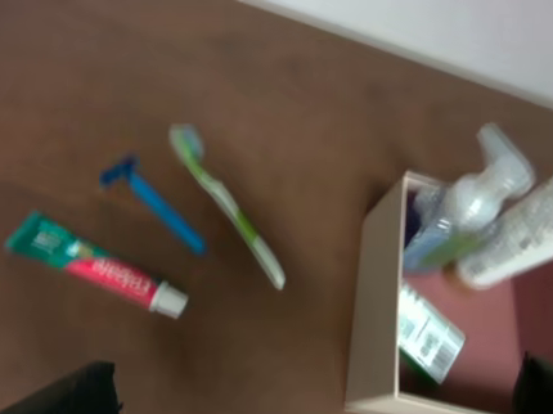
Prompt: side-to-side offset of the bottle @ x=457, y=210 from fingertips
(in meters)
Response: Roughly 0.120 meters to the right.

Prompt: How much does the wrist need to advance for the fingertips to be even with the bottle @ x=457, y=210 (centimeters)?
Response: Something like 23.9 centimeters.

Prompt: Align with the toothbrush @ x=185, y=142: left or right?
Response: The answer is left.

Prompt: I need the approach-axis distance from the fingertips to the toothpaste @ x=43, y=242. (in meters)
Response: Close to 0.220 meters.

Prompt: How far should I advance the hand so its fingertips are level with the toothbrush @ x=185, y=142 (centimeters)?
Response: Around 33.4 centimeters forward.

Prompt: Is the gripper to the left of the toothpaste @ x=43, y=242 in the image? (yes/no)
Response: No.

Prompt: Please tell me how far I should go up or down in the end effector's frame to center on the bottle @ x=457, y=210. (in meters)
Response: The TCP, moving up or down in gripper coordinates to center on the bottle @ x=457, y=210, needs to go 0.059 meters down.

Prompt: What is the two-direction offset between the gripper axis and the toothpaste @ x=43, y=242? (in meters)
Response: Go 0.210 meters to the left and 0.079 meters down.

